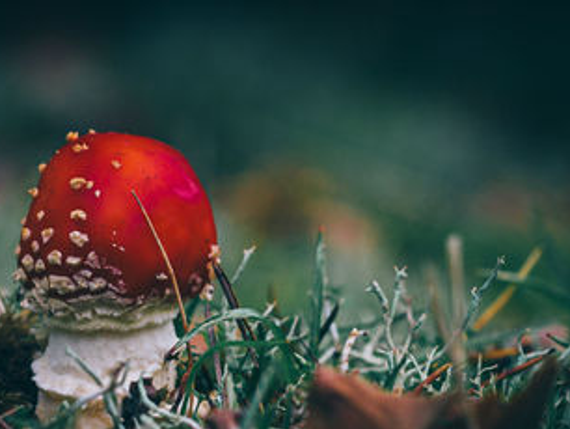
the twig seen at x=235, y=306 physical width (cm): 0.2
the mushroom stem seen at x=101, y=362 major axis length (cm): 3.9
